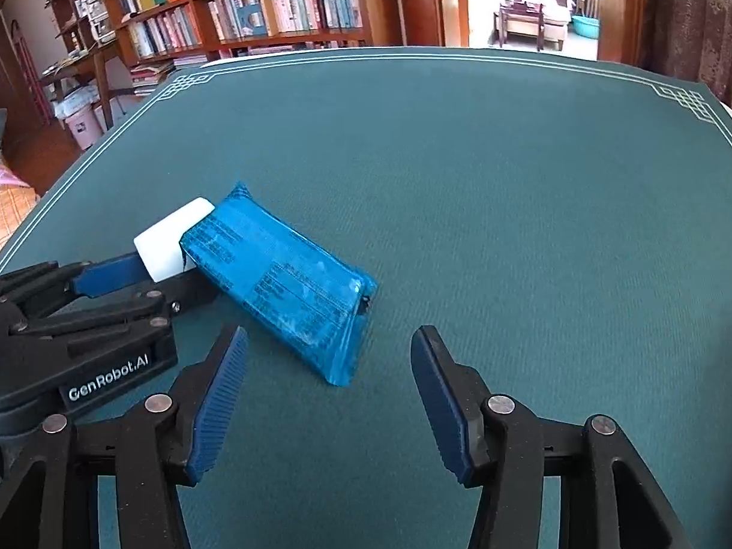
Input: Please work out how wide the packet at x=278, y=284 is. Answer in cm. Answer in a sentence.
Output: Edge to edge, the packet at x=278, y=284 spans 4.2 cm.
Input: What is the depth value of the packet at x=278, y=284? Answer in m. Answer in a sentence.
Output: From where the picture was taken, the packet at x=278, y=284 is about 0.156 m away.
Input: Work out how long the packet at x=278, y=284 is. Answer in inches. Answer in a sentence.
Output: The actual length of the packet at x=278, y=284 is close to 3.7 in.
